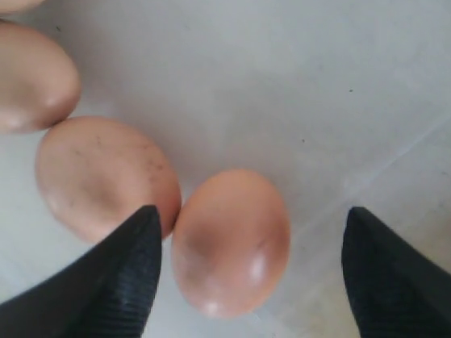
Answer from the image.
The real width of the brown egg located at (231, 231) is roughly 4.0 cm.
